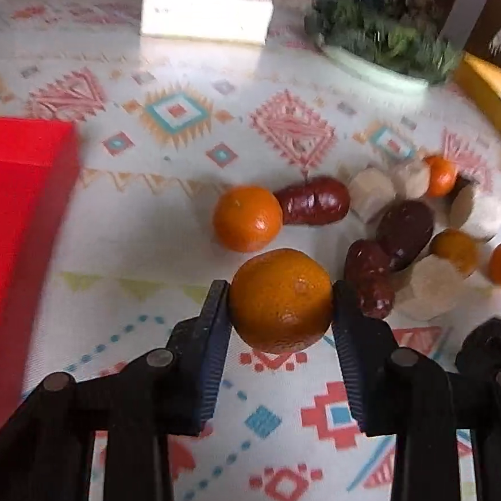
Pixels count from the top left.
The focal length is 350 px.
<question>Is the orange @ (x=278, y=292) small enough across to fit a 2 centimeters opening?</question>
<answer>No</answer>
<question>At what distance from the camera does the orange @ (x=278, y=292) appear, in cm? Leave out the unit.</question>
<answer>11.1</answer>
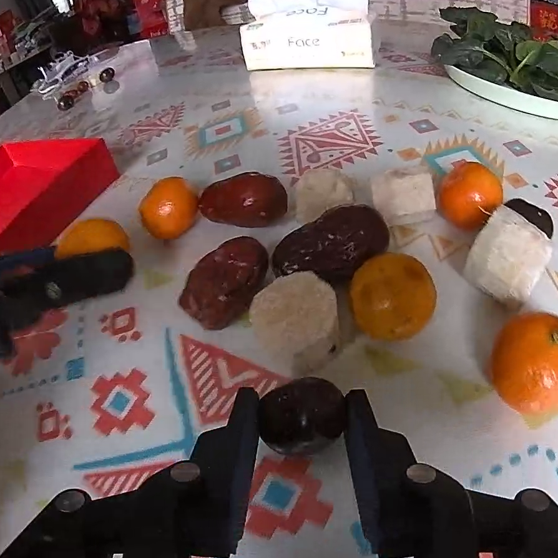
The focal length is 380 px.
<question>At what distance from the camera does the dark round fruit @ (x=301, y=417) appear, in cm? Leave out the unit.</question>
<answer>10.8</answer>
